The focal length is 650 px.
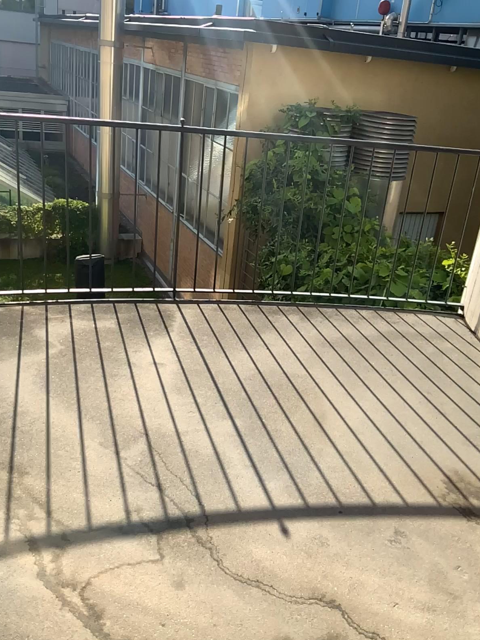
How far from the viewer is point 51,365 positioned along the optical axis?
120 inches

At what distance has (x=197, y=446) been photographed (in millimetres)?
2556

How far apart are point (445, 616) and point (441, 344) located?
6.82ft

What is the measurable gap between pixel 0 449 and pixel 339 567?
1.29 metres

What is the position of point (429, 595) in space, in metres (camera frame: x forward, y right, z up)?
(1.97, 0.58, -0.84)

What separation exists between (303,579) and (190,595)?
0.35m

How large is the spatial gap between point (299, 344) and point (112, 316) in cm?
106

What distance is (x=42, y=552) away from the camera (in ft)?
6.40

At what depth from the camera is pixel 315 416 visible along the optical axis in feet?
9.42

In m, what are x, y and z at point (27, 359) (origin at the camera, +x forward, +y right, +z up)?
(3.07, -1.01, -0.19)

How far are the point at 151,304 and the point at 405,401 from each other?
162 centimetres

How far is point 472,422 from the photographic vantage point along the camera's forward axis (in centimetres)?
297

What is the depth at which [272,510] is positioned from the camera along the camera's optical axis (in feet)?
7.40

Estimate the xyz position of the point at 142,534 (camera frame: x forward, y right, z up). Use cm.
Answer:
(208, -31, -69)

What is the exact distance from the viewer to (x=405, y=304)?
4.29 metres

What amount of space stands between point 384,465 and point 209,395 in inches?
32.8

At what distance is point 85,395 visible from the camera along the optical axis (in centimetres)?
282

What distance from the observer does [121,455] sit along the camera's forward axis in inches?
96.2
